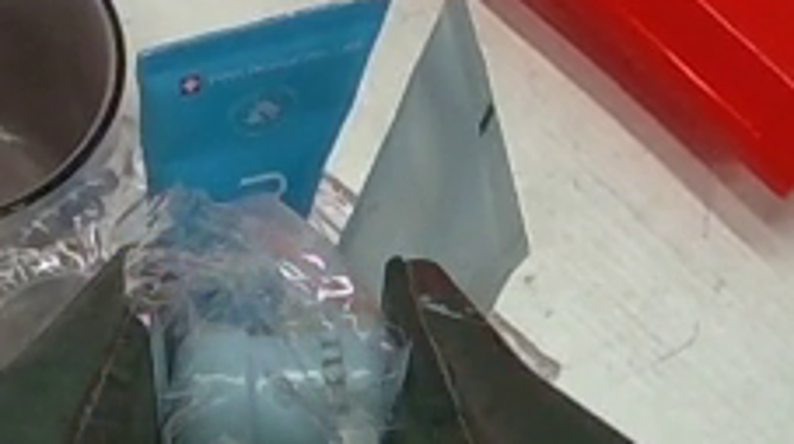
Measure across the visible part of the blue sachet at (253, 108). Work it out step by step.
Physical size: about 4.0 cm
Opposite edges: (141, 119), (354, 100)
Size in pixels = sqrt((354 - 141)^2 + (119 - 100)^2) = 214 px
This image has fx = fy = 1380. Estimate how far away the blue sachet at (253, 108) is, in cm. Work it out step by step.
Distance = focal length * physical size / size in pixels = 1380 * 4.0 / 214 = 25.8 cm
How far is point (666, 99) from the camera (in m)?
0.42
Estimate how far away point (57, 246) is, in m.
0.28
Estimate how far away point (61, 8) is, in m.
0.33
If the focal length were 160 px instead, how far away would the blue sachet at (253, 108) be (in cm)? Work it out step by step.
Distance = focal length * physical size / size in pixels = 160 * 4.0 / 214 = 3.0 cm
